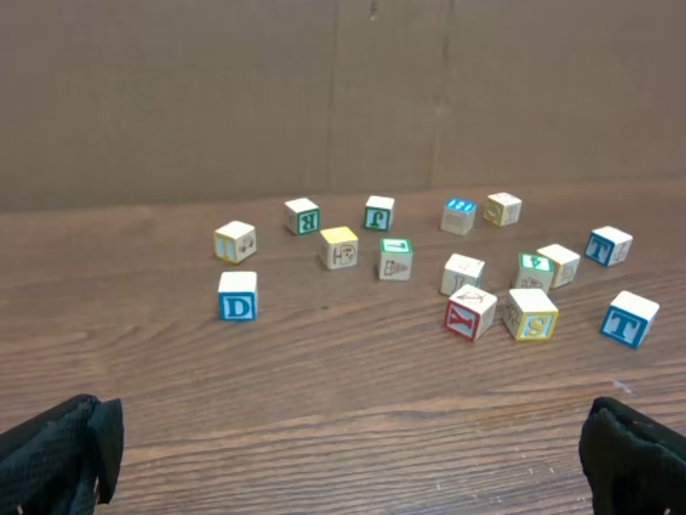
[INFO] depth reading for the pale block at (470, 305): 37 centimeters
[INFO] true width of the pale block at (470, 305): 4 centimeters
